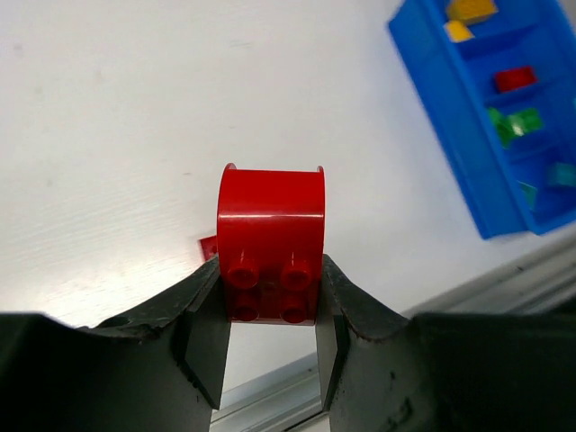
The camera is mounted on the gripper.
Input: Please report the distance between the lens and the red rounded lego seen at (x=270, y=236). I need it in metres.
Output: 0.106
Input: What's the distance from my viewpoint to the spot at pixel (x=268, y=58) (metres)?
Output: 0.452
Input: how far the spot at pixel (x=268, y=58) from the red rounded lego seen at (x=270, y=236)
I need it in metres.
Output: 0.407
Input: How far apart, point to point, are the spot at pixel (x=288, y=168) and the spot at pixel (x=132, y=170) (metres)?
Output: 0.177
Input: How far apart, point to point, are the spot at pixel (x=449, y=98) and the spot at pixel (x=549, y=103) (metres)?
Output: 0.190
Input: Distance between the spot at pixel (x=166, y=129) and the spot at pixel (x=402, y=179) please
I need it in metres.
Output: 0.300
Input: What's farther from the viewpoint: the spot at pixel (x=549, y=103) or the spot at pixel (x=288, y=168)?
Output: spot at pixel (x=549, y=103)
